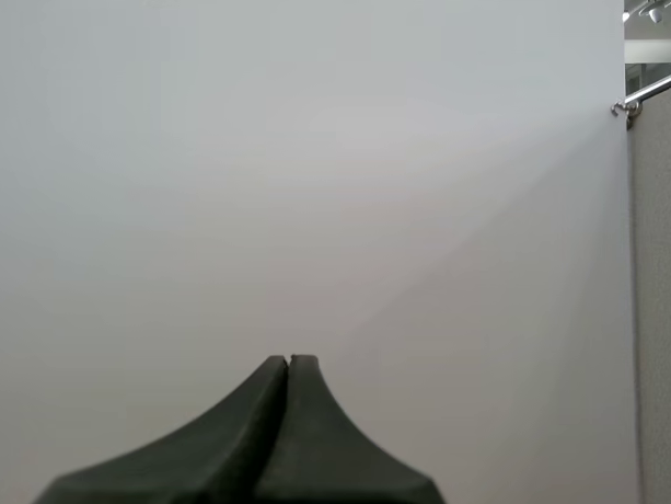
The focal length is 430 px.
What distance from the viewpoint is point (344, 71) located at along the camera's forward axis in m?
0.530

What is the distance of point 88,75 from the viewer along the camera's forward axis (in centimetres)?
52.0

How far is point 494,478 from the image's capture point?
54.5cm

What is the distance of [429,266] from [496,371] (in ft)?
0.533

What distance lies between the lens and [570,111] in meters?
0.546

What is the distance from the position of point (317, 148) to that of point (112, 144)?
253 millimetres

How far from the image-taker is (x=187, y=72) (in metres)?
0.524

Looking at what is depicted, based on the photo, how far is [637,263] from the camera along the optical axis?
550mm

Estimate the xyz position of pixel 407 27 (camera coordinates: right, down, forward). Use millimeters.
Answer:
(91, -282, 534)

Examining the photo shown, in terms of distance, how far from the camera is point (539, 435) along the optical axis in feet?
1.791

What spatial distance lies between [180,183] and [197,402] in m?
0.274

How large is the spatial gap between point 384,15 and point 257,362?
1.518 feet

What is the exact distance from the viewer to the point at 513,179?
543 mm

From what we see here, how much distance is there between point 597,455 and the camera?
55.1 centimetres

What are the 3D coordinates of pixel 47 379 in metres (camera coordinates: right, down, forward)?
(-0.357, 0.159, 0.522)

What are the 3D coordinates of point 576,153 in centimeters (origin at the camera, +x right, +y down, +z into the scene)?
(31.3, -12.8, 54.7)

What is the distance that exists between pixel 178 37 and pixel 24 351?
0.431 metres
